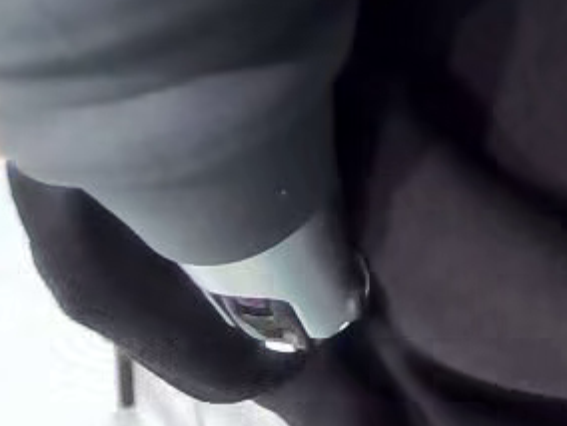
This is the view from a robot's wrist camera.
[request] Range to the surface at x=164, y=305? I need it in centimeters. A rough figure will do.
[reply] 11
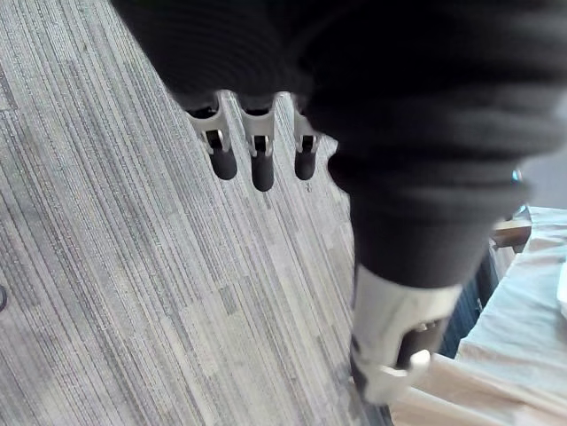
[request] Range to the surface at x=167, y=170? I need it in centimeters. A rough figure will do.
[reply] 63
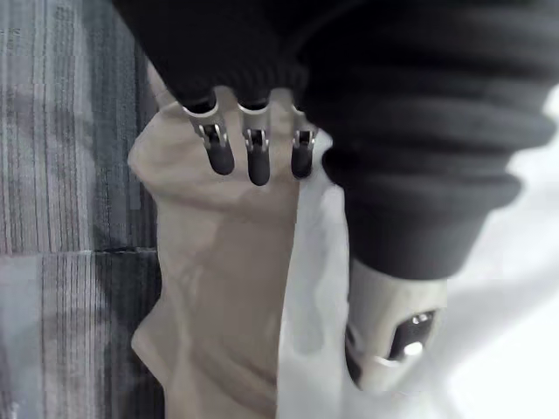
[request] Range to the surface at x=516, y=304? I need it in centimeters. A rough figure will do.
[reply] 16
